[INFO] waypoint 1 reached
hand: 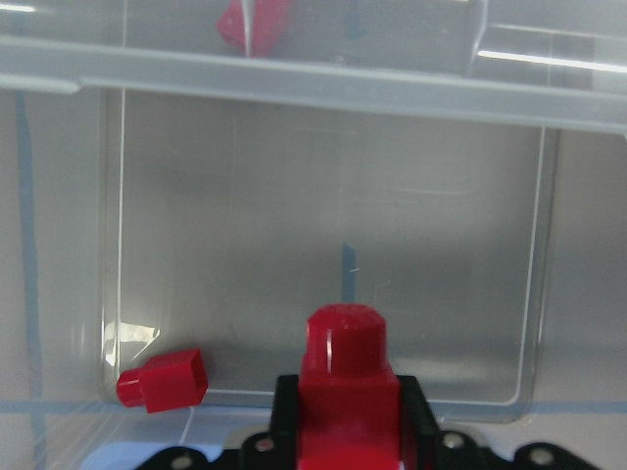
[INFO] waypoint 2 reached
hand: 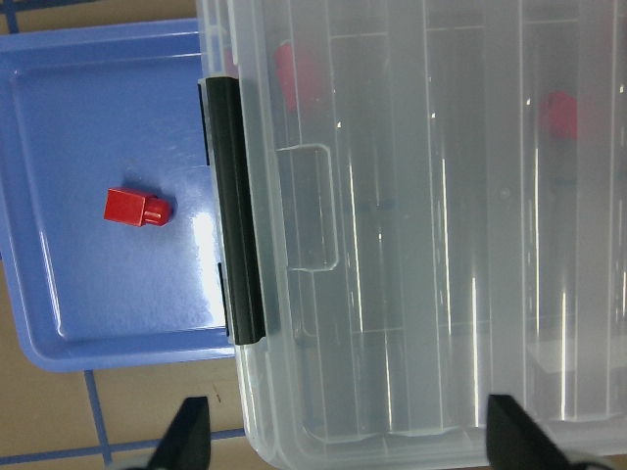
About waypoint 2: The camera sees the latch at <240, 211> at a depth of 298 mm.
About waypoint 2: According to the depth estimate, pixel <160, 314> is 484 mm from the camera.
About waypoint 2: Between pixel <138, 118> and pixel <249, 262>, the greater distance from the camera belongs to pixel <138, 118>.
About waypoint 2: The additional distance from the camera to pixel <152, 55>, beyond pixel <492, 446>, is 296 mm.
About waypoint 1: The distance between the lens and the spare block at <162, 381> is 305 mm.
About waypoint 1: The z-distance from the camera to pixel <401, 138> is 329 mm.
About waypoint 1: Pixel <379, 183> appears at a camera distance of 331 mm.
